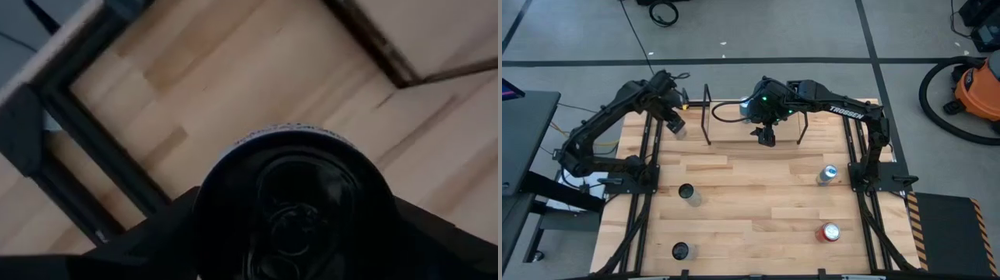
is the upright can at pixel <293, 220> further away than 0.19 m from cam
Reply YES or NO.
NO
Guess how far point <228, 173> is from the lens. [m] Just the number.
0.084
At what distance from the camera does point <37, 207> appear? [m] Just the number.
0.304
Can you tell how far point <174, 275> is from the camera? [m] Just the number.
0.069
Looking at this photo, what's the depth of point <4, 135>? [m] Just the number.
0.278
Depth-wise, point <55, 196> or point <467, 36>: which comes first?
point <467, 36>
